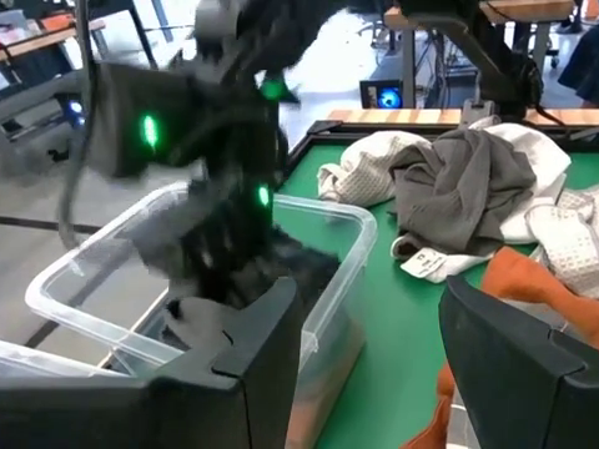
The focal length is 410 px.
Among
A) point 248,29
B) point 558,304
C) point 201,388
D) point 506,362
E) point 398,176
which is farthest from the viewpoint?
point 398,176

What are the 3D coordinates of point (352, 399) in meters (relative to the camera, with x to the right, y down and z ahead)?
(0.050, 0.165, 0.374)

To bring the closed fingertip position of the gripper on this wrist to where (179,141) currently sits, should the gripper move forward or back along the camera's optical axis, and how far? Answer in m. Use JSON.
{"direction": "forward", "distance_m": 0.159}

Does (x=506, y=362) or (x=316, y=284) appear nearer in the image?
(x=506, y=362)

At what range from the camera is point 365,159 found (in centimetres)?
62.6

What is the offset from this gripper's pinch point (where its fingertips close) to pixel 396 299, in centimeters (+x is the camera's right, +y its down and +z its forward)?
(9.3, 6.7, 35.2)

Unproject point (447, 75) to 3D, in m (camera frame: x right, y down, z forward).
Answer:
(1.072, -1.079, 2.846)

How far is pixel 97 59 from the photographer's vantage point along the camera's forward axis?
256 mm

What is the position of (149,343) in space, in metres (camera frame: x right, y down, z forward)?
(-0.104, 0.083, 0.288)

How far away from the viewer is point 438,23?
44.9 cm

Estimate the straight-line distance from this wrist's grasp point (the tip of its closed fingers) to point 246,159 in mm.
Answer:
210

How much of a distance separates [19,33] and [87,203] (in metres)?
1.607

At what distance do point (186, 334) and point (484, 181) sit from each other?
38.5 centimetres

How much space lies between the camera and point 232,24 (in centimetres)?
26.5

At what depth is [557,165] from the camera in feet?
1.678

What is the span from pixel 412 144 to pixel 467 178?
0.120 meters

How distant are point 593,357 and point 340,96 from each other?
3.630m

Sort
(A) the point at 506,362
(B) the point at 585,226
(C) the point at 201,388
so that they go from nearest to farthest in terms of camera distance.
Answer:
(C) the point at 201,388, (A) the point at 506,362, (B) the point at 585,226

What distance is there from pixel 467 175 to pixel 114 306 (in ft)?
1.405

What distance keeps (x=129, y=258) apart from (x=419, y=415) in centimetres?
31.6

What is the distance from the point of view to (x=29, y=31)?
3302 mm

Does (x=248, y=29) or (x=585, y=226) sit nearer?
(x=248, y=29)

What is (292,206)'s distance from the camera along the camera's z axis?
401mm

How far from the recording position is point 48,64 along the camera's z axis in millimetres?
3475

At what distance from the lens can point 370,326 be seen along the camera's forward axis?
43.8 centimetres

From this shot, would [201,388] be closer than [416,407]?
Yes

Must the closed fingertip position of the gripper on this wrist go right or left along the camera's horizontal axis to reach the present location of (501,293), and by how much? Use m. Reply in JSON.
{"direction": "right", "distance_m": 0.168}
